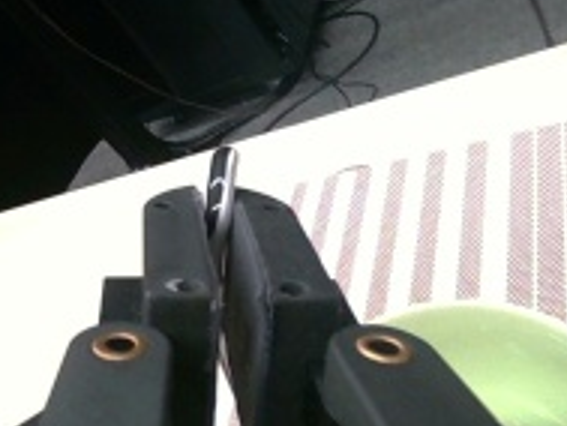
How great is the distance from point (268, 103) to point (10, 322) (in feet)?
4.642

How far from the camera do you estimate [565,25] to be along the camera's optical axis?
1538 millimetres

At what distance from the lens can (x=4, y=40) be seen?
5.095 ft

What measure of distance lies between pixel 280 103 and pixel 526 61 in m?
1.503

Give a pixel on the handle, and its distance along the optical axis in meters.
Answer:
(220,193), 0.115 meters

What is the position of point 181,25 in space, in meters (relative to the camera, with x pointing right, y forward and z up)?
(-0.262, 1.642, 0.481)

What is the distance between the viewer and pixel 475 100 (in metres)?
0.421

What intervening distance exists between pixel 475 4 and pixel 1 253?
144.8 centimetres

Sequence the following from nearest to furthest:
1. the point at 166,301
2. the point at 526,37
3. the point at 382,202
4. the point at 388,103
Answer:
the point at 166,301
the point at 382,202
the point at 388,103
the point at 526,37

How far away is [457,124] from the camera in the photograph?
1.358 ft

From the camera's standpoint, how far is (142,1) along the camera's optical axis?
156.8 cm

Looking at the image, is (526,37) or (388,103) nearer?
(388,103)

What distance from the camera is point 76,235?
0.566 metres

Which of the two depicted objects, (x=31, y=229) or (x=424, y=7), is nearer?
(x=31, y=229)

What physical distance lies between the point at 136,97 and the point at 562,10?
1036 mm

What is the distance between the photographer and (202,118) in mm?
1863

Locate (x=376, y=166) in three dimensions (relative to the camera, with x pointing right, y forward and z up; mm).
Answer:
(55, 426, 29)

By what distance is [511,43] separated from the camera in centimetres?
157.1
